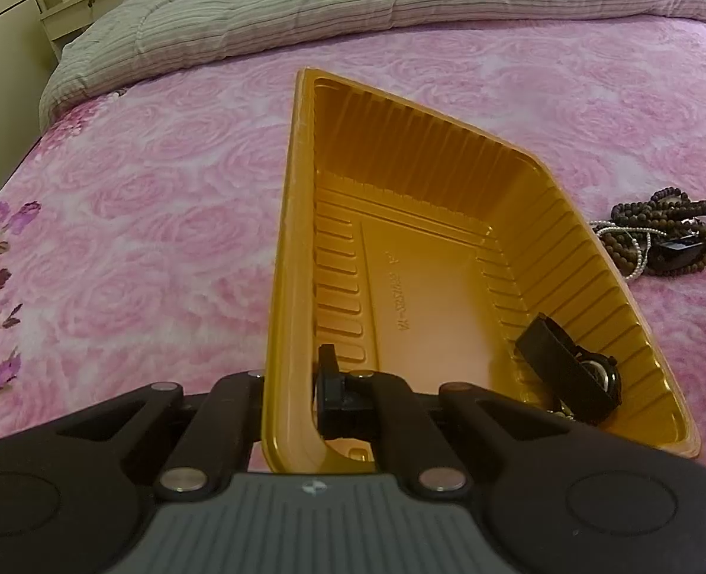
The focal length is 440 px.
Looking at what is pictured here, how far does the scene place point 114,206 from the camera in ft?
1.37

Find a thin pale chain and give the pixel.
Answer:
(642, 254)

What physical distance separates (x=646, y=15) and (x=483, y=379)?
37.67 inches

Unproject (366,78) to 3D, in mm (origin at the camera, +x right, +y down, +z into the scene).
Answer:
(22, -281, 551)

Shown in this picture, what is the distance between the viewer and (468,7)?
2.048ft

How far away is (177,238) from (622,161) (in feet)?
1.49

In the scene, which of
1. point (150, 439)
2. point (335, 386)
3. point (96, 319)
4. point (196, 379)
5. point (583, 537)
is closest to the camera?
point (583, 537)

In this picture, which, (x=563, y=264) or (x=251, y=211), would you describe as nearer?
(x=563, y=264)

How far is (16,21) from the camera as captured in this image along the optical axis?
4.161ft

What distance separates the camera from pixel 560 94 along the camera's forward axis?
0.48 meters

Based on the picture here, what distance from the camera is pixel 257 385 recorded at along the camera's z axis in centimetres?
11.0

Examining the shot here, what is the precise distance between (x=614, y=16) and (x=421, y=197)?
2.444 ft

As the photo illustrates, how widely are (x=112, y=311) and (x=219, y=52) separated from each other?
1.732 ft

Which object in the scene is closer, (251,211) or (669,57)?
(251,211)

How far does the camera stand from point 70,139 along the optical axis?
56.5 centimetres

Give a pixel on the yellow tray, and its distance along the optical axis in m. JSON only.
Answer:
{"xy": [302, 238], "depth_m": 0.158}

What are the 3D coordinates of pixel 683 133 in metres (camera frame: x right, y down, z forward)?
(0.419, -0.175, 0.410)

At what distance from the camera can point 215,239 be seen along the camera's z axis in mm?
363

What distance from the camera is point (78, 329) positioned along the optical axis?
0.31 metres
